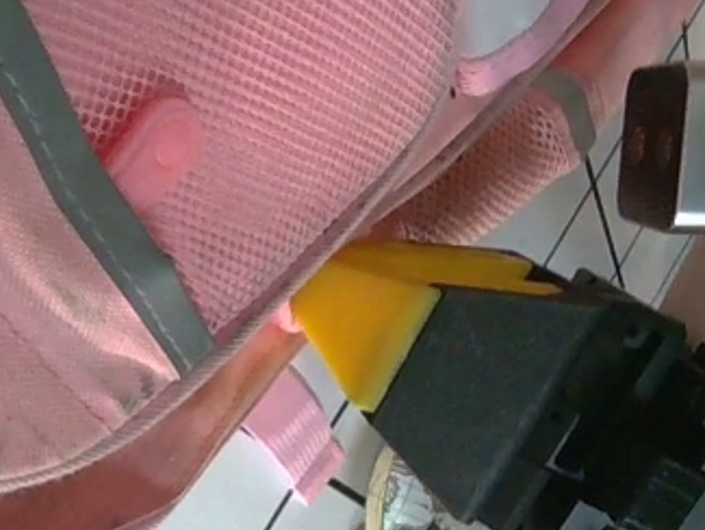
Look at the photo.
What distance is the spot at (248, 144) from the camera at?
14.5 cm

Answer this for the image: the spot at (63, 133) closer to the camera than the spot at (465, 424)?
yes

Quick one: depth of the spot at (126, 237)?
12.9 cm

Q: distance between the spot at (593, 409) and the spot at (408, 122)?
8.1 cm

Camera-to-spot at (593, 409) range?
20.3 cm

Checking: how far is the spot at (541, 285) from my camera right now?
21.5 cm

Depth estimate for the spot at (408, 122), please.
17.3 cm

